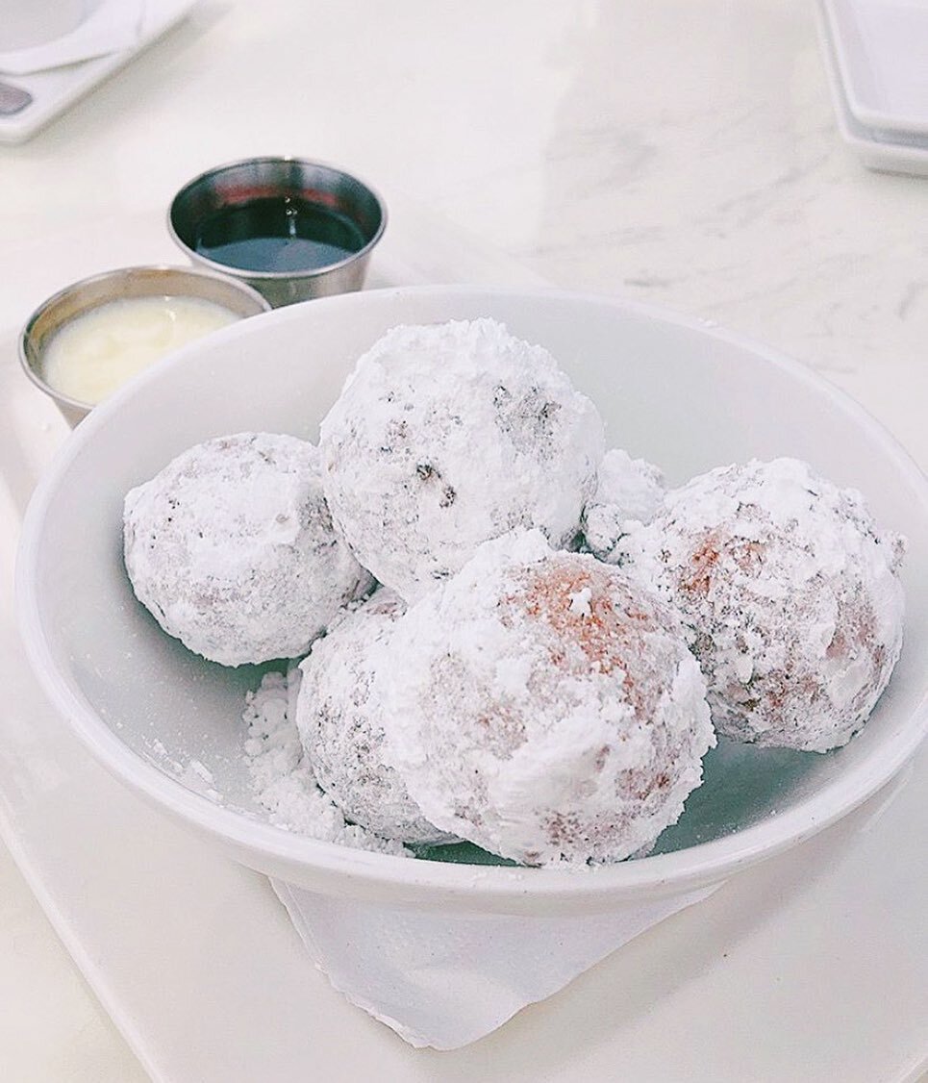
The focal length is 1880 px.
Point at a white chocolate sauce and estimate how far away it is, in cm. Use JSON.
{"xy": [123, 342], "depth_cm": 46.7}
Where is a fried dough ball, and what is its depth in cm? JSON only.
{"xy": [546, 706], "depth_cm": 30.1}
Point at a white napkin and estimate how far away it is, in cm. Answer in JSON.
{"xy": [456, 957], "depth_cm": 34.4}
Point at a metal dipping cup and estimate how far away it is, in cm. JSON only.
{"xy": [119, 291], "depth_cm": 47.5}
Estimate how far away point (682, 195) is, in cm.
59.1
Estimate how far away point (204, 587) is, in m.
0.351
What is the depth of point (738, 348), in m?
0.398
